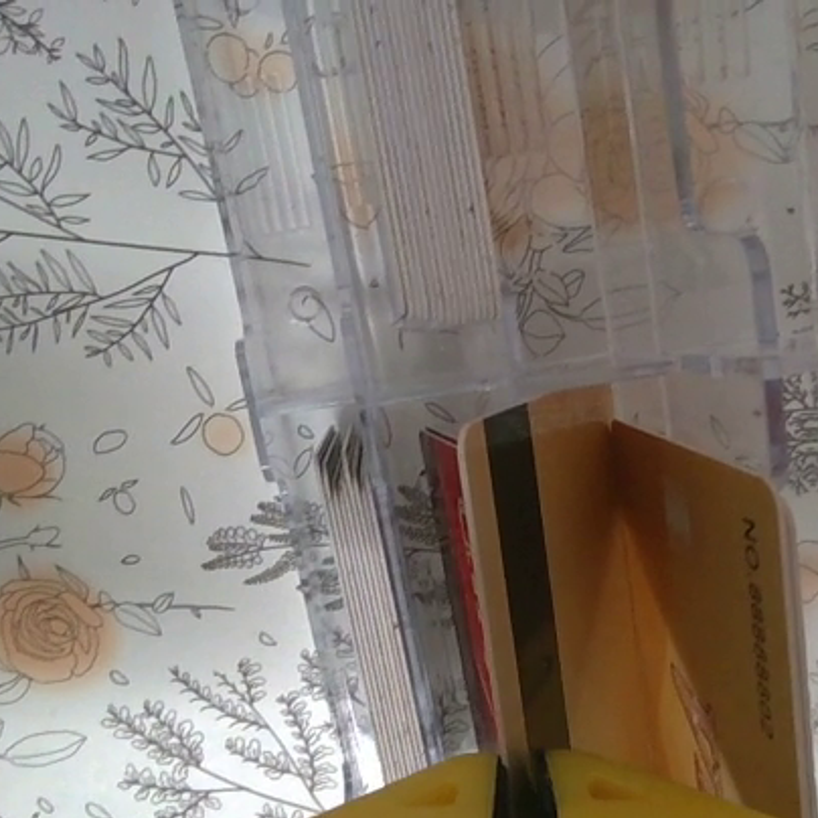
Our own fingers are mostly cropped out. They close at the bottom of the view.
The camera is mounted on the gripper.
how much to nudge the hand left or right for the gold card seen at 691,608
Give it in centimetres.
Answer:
right: 2.2cm
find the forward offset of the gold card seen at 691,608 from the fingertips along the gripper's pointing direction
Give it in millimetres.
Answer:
18mm
